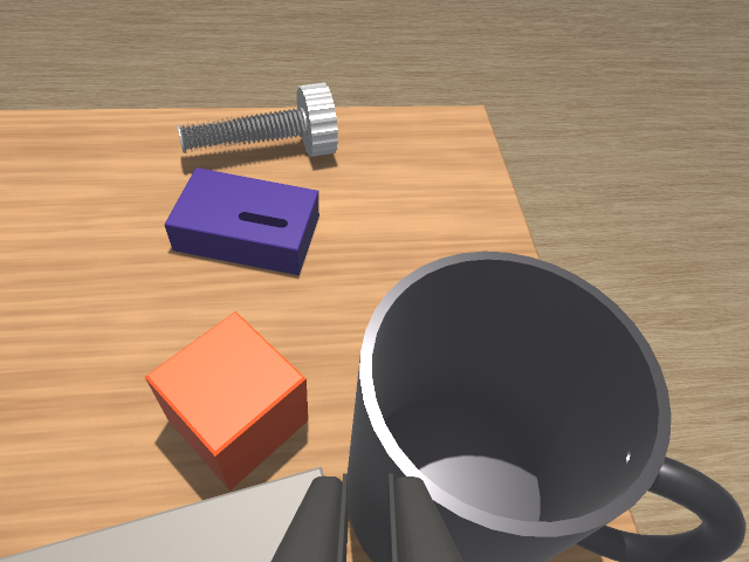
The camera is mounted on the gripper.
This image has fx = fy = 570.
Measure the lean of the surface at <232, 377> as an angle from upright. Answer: 90°.
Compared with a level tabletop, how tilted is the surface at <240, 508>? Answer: 0°.
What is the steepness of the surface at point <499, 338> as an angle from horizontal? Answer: 90°.
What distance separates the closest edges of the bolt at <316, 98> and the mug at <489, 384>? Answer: 6 in.
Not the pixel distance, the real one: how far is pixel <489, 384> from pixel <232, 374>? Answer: 4 in.
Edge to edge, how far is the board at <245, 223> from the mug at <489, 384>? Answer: 3 in.
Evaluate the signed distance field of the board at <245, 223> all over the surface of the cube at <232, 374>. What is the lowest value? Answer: 2 in.
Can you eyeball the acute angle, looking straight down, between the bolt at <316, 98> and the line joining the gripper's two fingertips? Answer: 18°.
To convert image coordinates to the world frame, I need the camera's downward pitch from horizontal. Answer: 53°.
